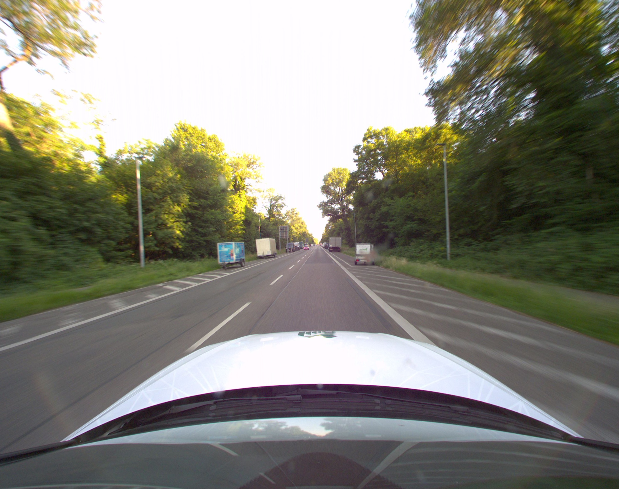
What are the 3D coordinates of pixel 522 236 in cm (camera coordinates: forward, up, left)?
(1349, 37, -1212)

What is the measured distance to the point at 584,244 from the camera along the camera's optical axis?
913cm

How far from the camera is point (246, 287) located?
9127 mm

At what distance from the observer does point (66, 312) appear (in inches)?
270

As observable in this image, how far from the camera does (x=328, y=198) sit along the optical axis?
7775cm

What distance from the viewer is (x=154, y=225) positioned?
20.4 m

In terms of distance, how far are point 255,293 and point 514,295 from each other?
294 inches

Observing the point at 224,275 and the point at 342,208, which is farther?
the point at 342,208

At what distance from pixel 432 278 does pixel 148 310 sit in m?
10.0

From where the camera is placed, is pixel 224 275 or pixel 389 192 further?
pixel 389 192

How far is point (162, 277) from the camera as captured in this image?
1319cm

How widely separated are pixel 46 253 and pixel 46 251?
256mm

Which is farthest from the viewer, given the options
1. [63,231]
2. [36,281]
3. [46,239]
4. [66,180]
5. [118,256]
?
[118,256]

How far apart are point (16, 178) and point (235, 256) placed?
1214cm

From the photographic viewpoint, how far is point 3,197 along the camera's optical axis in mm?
10373

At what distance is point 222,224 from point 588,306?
31.0 m

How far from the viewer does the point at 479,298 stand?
652 cm

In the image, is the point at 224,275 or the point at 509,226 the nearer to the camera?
the point at 224,275

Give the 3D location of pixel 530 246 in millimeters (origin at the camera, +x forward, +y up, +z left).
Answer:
(11130, -142, -10420)

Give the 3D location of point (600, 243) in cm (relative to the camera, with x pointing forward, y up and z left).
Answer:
(813, -2, -1006)

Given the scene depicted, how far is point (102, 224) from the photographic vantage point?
51.9 feet

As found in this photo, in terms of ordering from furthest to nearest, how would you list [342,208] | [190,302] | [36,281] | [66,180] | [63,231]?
[342,208]
[66,180]
[63,231]
[36,281]
[190,302]

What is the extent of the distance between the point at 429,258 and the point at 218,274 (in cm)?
1535
